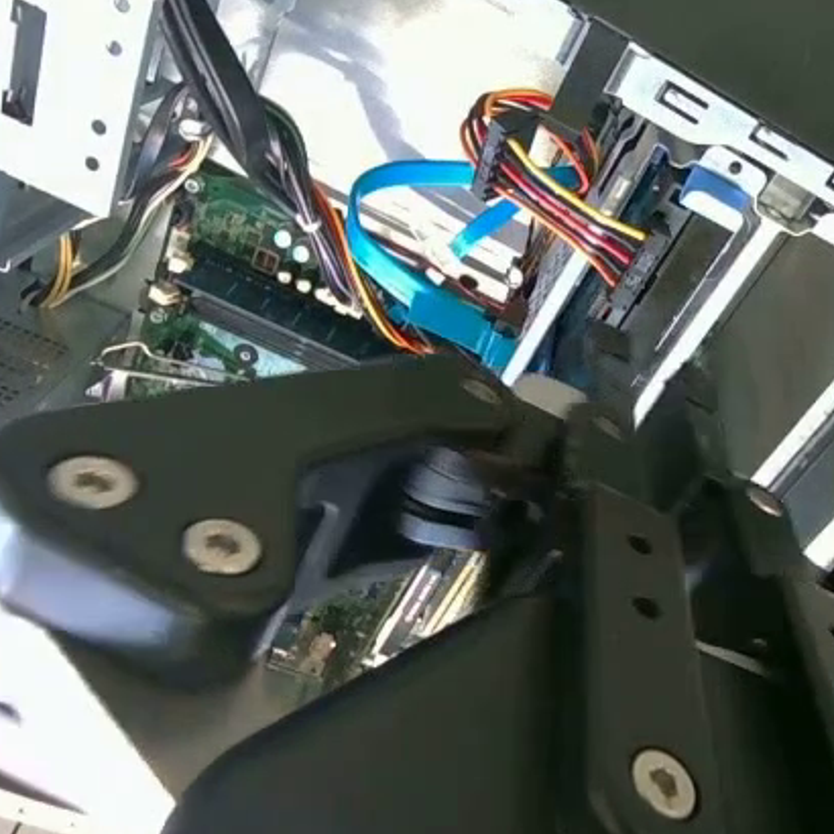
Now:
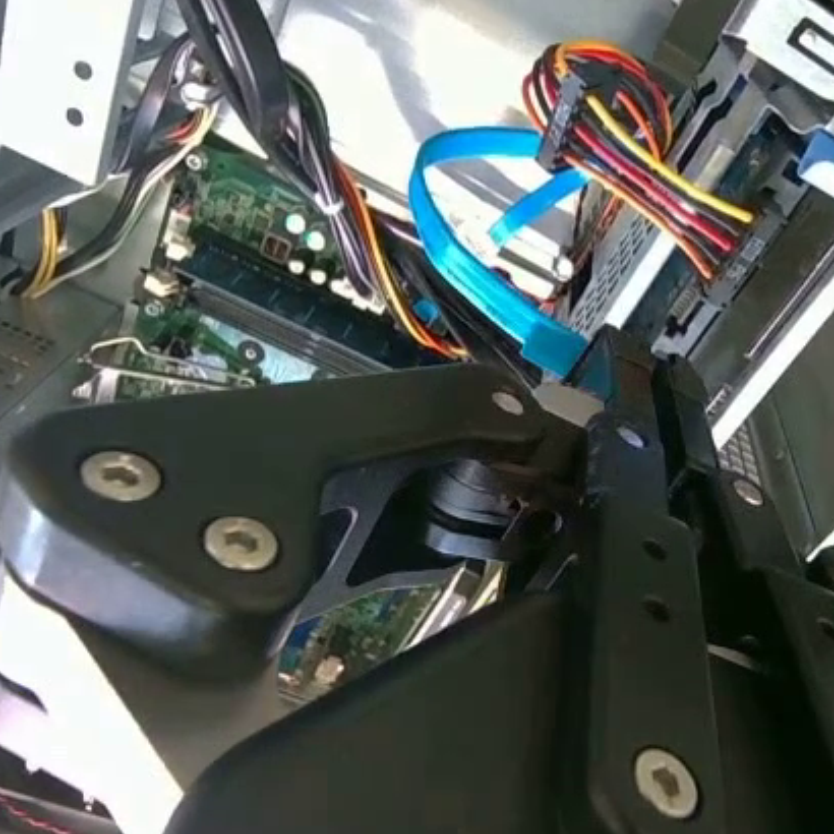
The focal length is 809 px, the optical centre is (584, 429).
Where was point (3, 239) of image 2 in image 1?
[27, 258]
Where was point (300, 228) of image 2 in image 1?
[286, 243]
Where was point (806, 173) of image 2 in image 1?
[685, 200]
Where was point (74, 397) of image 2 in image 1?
[87, 396]
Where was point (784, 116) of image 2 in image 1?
[669, 153]
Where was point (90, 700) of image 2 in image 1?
on the gripper
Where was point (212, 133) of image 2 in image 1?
[208, 160]
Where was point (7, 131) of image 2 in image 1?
[37, 175]
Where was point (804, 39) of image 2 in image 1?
[668, 97]
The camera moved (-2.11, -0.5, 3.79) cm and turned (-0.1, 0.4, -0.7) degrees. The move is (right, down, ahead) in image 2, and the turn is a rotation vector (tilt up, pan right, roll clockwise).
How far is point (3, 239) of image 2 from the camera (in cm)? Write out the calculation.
Same point in image 1: (27, 258)
Lens distortion: too large to triangulate
Estimated depth: about 33.9 cm
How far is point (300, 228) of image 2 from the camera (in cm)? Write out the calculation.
Same point in image 1: (286, 243)
Lens distortion: small
Without the rotation = (286, 243) rotated by (0.1, -0.4, 0.7) degrees = (282, 237)
Disparity in x = 282 - 300 = -18 px
Pixels from centre = 282 - 584 = -302 px
Depth = (focal length * move right - pixels from centre * move ahead) / disparity = (809 * (-2.11) - (-302) * 3.79) / (-18) = (-1706.99 - (-1144.58)) / (-18) = -562.41 / (-18) = 31.2 cm
